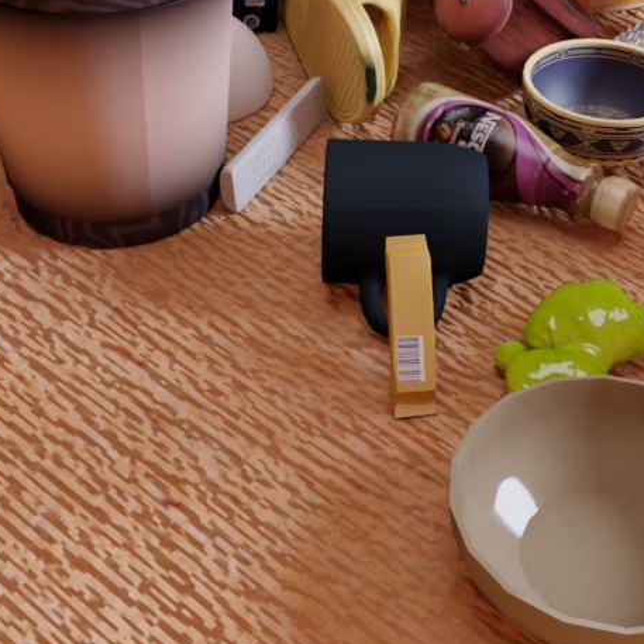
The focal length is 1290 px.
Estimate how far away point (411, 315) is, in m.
0.694
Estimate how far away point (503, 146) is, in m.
0.815
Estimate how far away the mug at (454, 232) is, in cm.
75.8
